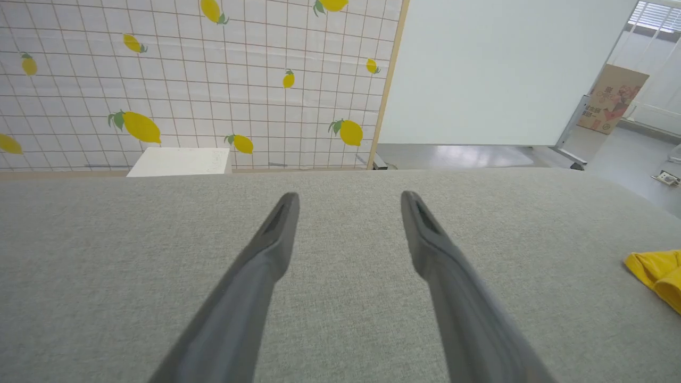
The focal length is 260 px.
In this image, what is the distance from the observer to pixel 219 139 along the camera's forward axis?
764mm

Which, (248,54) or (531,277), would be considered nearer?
(531,277)

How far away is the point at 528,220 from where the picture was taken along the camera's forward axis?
292 mm

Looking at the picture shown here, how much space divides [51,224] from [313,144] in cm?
67.8

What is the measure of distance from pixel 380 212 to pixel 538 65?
1273mm

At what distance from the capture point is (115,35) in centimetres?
56.5

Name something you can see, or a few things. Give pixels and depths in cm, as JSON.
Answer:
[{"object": "lemon-printed panel", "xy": [186, 80], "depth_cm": 65.5}]

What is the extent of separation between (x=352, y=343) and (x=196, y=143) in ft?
2.514

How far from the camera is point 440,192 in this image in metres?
0.322

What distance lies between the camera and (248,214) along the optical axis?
245 mm

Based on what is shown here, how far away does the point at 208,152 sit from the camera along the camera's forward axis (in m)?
0.751

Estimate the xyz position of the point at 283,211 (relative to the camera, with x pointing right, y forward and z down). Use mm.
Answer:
(-21, 99, 11)

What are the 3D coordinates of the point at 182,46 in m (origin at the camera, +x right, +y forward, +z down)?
(-0.379, 0.611, -0.328)

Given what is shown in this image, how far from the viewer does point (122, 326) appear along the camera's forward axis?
0.148 metres

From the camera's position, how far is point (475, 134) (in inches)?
48.19

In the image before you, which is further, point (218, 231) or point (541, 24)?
point (541, 24)

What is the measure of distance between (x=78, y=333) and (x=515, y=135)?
157.9 cm

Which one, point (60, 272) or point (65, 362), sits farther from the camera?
point (60, 272)
